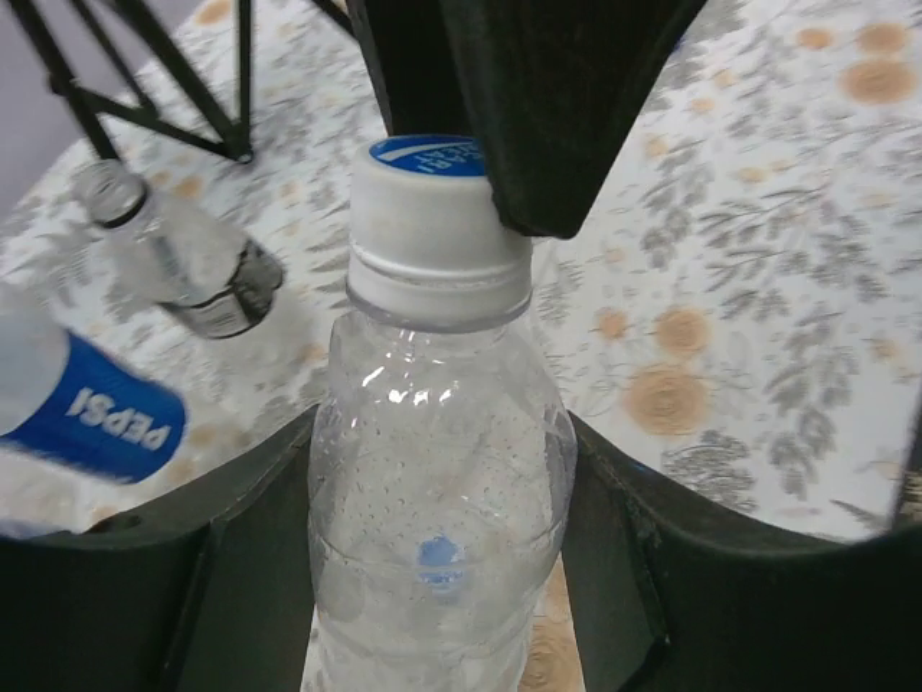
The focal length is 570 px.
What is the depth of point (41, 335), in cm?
21.6
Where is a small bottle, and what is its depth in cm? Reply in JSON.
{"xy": [183, 260], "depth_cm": 27.8}
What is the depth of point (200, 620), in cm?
6.7
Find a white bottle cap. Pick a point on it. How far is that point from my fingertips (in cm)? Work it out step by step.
Where the fingertips would meet: at (444, 419), depth ≈ 14.9 cm
White bottle cap: at (437, 263), depth ≈ 8.5 cm
Forward = object depth - fingertip depth = 8.5 - 14.9 = -6.4 cm
Right of the fingertips ≈ -0.1 cm
Down from the fingertips ≈ -3.1 cm
Straight-line distance = sqrt(forward^2 + right^2 + down^2) = sqrt((-6.4)^2 + (-0.1)^2 + (-3.1)^2) = 7.1 cm
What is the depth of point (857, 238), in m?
0.32
